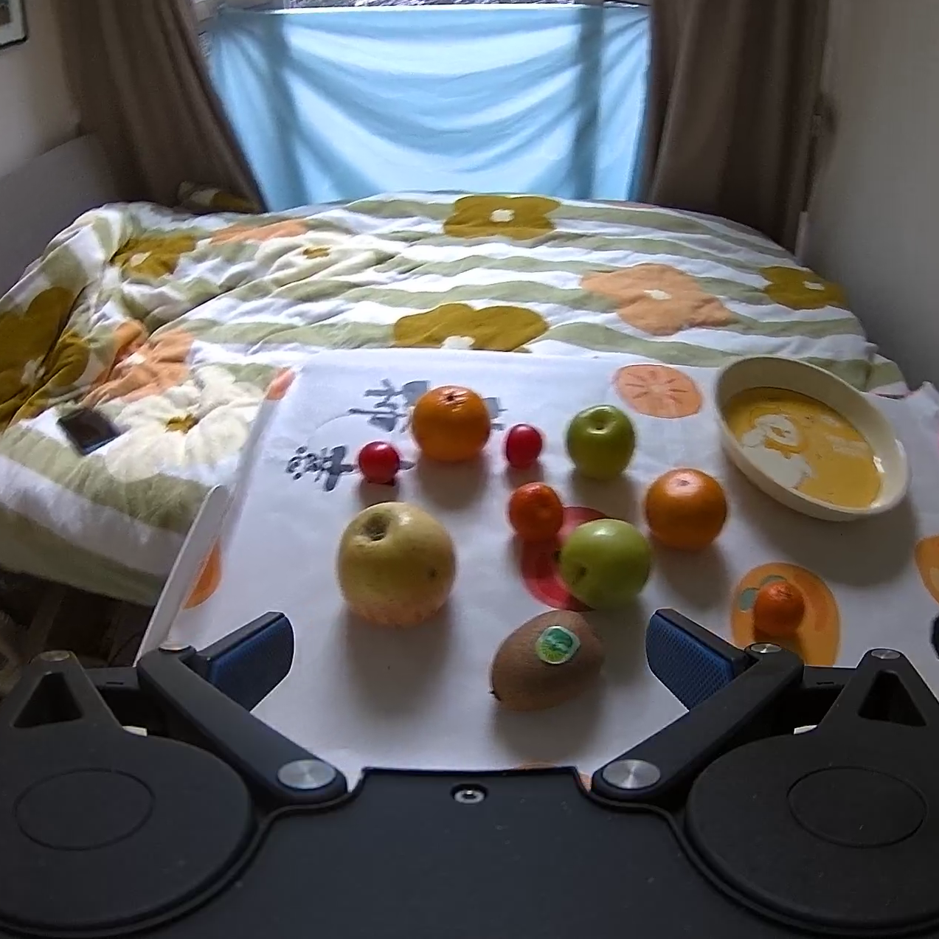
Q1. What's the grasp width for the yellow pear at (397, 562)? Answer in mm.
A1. 68 mm.

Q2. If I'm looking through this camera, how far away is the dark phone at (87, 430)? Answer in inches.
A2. 29.4 in.

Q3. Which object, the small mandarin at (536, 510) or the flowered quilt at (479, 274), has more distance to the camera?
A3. The flowered quilt.

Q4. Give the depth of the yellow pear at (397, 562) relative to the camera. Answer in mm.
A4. 294 mm.

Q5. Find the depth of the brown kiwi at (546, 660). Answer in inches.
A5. 10.8 in.

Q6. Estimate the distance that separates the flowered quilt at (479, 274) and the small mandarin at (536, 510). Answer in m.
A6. 0.797 m.

